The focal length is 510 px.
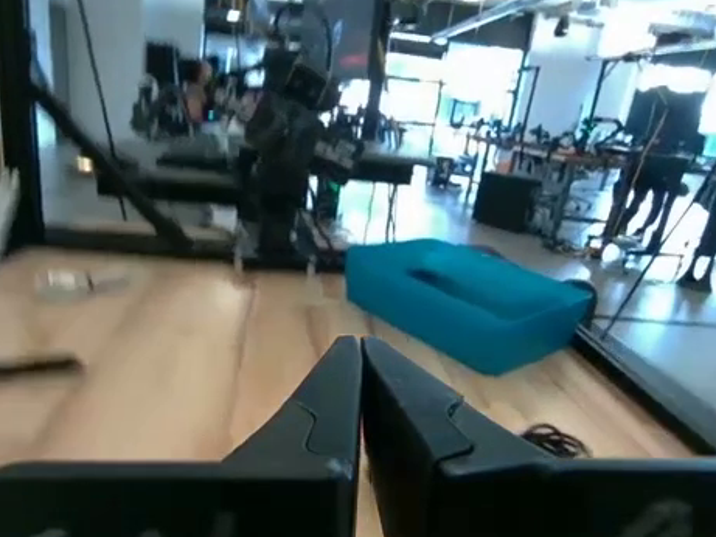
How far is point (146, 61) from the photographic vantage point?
413.9 cm

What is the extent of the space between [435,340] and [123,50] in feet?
15.258

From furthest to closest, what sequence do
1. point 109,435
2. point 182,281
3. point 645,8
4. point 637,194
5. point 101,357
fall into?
point 645,8, point 637,194, point 182,281, point 101,357, point 109,435

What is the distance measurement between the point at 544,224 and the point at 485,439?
190.87 inches

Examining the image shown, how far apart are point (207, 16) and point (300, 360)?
459.5cm

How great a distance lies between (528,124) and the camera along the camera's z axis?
4698mm

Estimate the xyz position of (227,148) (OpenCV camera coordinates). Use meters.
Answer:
(-0.297, -0.273, 1.123)

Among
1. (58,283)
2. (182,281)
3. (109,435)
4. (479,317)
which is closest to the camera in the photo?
(109,435)

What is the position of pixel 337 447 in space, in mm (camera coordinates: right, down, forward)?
(-3, 22, 61)

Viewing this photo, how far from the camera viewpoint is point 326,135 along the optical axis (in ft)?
1.901

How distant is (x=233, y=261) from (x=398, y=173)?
0.530 metres

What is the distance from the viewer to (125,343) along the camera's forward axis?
474 millimetres

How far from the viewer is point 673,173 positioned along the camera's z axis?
3886 millimetres

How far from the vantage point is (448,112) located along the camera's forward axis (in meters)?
4.723

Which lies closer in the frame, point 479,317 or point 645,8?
point 479,317

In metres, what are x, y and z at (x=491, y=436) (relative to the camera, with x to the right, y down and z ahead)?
(0.017, 0.022, 0.066)

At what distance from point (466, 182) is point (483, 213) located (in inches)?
15.31

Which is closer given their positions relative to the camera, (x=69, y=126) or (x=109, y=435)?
(x=109, y=435)

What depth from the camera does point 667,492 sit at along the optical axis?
0.037 metres

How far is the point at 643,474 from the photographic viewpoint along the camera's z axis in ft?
0.122

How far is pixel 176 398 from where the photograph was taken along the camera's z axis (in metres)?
0.405

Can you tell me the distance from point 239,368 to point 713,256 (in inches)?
170.52

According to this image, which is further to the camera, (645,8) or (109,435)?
(645,8)
